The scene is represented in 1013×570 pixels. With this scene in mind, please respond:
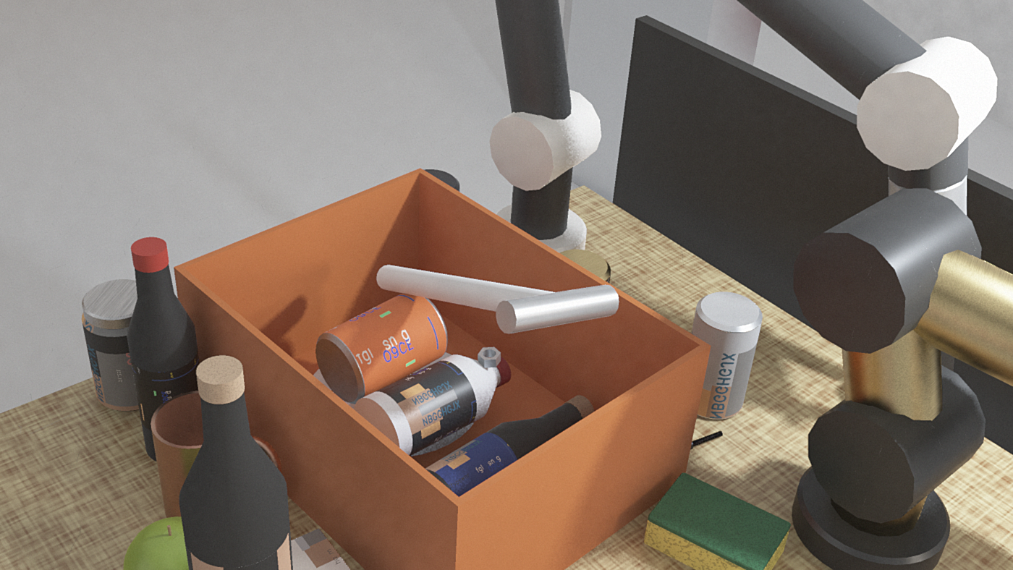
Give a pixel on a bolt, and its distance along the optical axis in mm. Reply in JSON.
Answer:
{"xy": [706, 438], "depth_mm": 1185}

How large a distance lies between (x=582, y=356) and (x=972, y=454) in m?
0.37

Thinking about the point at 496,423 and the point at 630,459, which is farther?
the point at 496,423

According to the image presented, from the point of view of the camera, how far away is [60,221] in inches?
102.44

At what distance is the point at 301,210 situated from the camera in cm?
269.6

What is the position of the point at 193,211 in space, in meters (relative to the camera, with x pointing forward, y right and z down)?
(2.666, -0.711, -0.167)

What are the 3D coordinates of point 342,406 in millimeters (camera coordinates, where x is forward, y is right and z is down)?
(950, -133, 99)

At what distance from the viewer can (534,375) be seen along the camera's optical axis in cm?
124.6

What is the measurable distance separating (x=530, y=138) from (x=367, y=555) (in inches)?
20.60

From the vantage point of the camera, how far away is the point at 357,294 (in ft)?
4.21

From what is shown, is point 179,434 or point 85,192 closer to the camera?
point 179,434

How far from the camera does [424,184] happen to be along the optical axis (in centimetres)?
126.4

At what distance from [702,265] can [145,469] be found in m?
0.70

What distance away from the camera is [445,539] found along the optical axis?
0.90 m

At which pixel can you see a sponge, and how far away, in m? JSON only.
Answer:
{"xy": [714, 529], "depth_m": 1.044}

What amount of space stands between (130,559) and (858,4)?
78.3cm

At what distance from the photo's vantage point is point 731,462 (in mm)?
1168

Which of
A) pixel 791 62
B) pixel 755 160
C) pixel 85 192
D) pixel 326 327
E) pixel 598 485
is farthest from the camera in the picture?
pixel 791 62

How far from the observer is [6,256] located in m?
2.48
